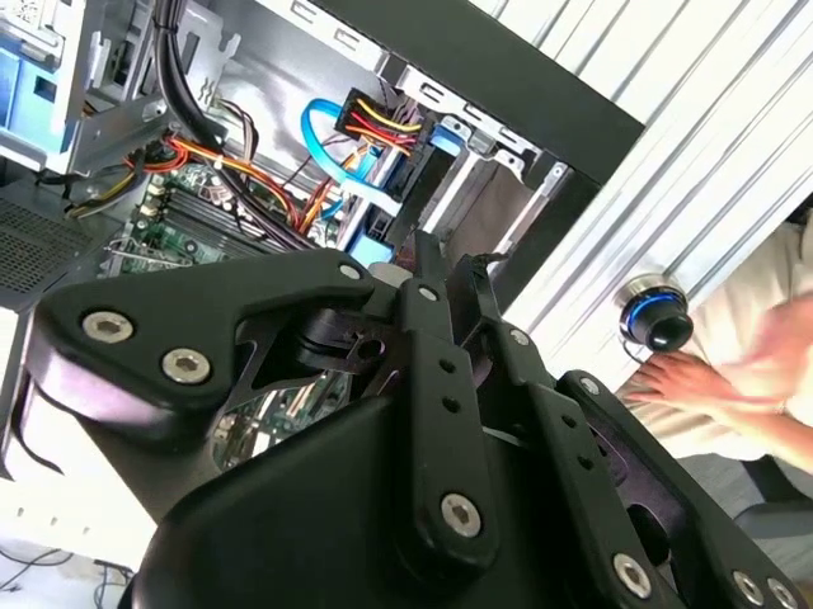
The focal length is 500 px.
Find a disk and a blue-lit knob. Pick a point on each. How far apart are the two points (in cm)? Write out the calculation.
Disk: pixel (426, 180), depth ≈ 28.5 cm
Blue-lit knob: pixel (654, 319), depth ≈ 46.4 cm
Offset in the image plane ≈ 23.6 cm
Depth offset = 46.4 - 28.5 = 17.9 cm
Total distance = √(offset in the image plane² + depth offset²) = √(23.6² + 17.9²) = 29.6 cm
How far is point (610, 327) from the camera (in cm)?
52.3
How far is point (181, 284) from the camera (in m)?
0.083
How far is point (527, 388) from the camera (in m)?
0.102
